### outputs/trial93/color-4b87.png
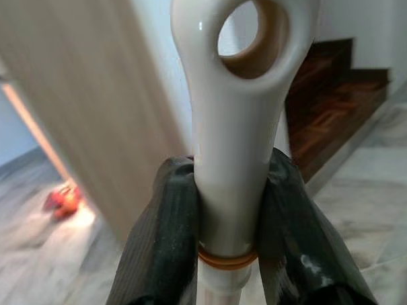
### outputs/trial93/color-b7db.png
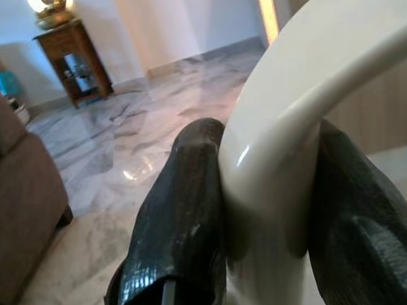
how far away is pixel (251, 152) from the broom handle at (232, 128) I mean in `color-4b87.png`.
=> around 8 mm
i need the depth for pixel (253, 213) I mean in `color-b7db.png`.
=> around 66 mm
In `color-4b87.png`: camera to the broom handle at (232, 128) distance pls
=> around 63 mm
